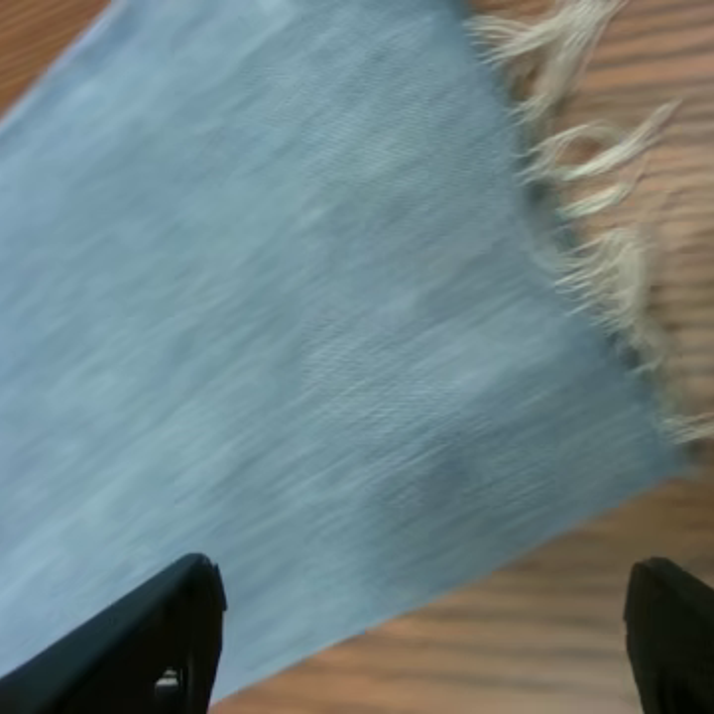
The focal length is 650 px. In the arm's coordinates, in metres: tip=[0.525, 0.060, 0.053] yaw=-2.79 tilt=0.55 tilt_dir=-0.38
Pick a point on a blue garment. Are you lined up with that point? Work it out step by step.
Blue garment: at (211, 338)
Where the gripper would land: (527, 492)
Gap right in the picture ≈ -0.096 m
Gap up in the picture ≈ 0.033 m
Picture right, in the arm's axes = (cos(yaw), sin(yaw)) = (cos(-2.79), sin(-2.79)) = (-0.939, -0.344)
Picture up, in the arm's axes = (-sin(yaw), cos(yaw)) = (0.344, -0.939)
Move = gap right · picture right + gap up · picture up = -0.096 · (-0.939, -0.344) + 0.033 · (0.344, -0.939) = (0.101, 0.002) m
New position = tip + move = (0.525, 0.060) + (0.101, 0.002) = (0.626, 0.062) m
Length of the move = √(0.101² + 0.002²) = 0.101 m
Lined up (within 0.02 m)? 0.101 ≥ 0.02, so no
